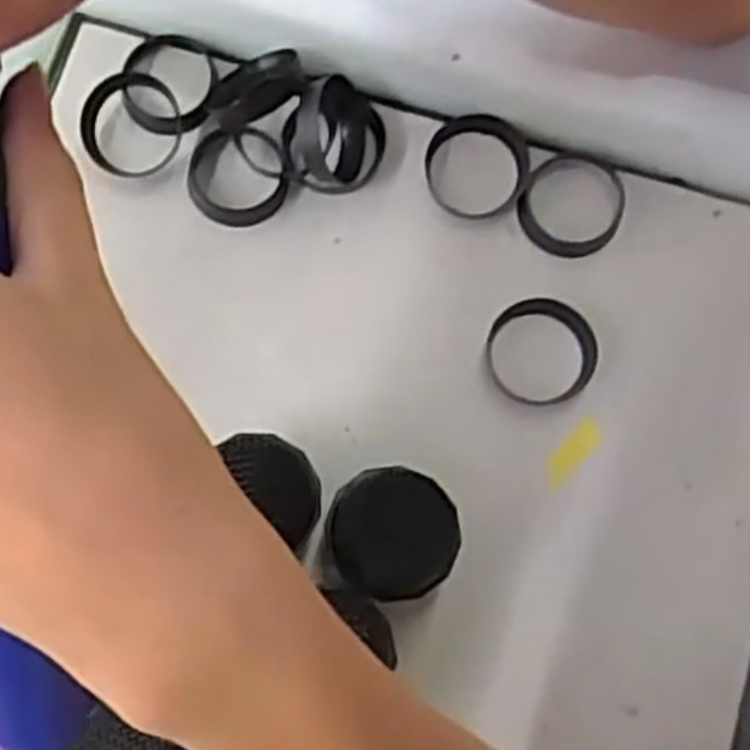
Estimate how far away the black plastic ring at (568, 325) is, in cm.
41.2
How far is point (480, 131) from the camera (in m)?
0.42
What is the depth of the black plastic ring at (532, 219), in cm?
42.8
